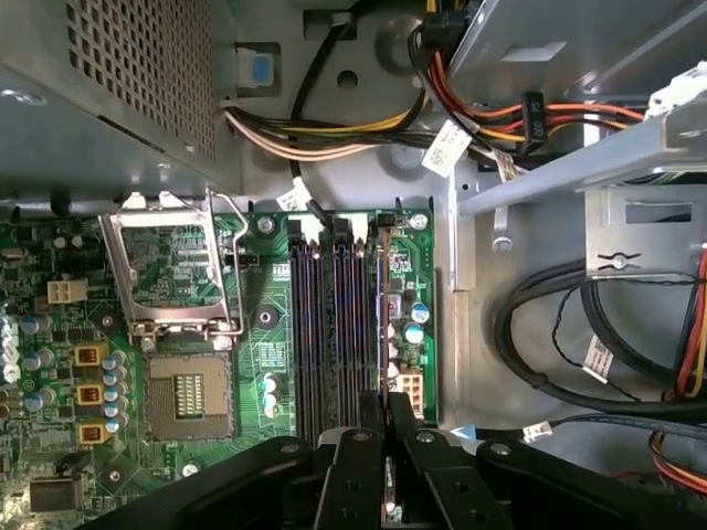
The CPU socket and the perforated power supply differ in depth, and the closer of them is the perforated power supply.
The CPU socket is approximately four centimetres in width.
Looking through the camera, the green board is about twenty-one centimetres away.
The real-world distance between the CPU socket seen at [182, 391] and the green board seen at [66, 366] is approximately six centimetres.
